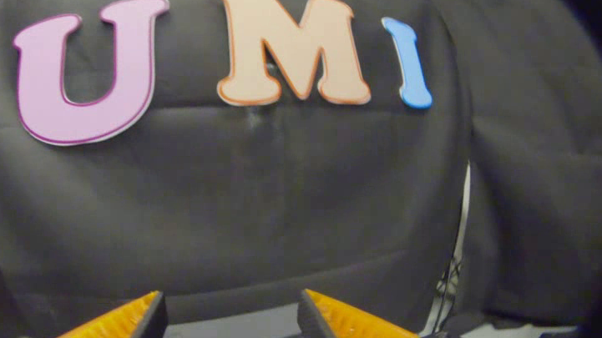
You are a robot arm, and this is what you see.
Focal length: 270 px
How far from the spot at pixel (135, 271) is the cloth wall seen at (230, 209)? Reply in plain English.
It comes to 164mm.
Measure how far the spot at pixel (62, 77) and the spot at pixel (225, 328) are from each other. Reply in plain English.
Roughly 478mm.
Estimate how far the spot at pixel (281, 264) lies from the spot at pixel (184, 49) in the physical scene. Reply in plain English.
382mm or so.
